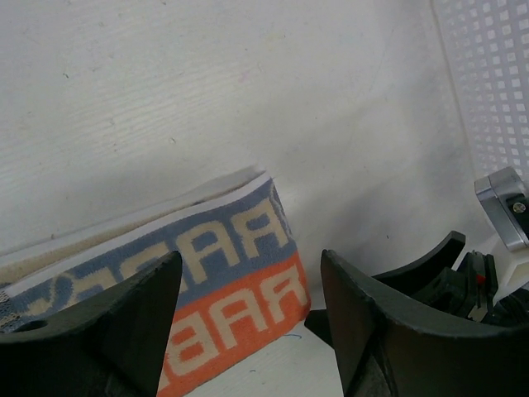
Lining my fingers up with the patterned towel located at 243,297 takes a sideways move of 0.012 m to the left.
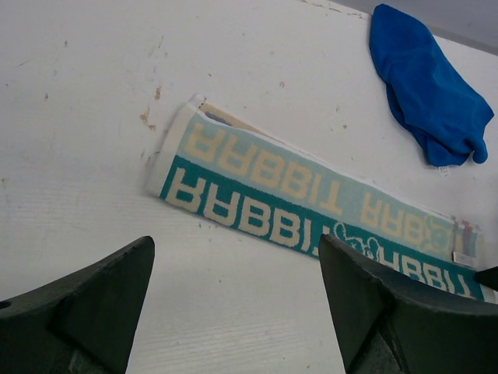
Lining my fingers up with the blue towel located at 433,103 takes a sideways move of 0.279 m to the right.
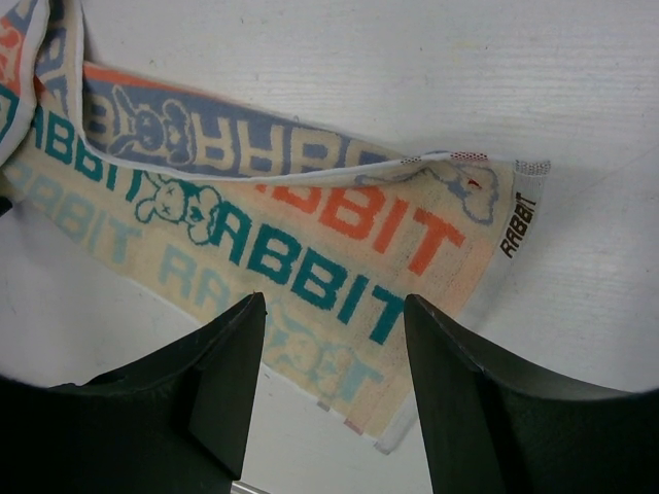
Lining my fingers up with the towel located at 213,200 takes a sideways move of 0.096 m to the left.
